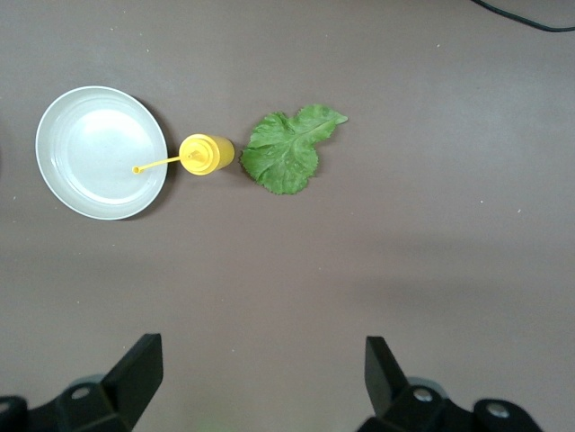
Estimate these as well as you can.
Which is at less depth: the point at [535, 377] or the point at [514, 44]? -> the point at [514, 44]
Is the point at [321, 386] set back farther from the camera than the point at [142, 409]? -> yes
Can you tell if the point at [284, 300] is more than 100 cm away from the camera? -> no
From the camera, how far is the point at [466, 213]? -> roughly 56.3 cm
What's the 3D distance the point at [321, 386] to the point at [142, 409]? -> roughly 56.3 cm
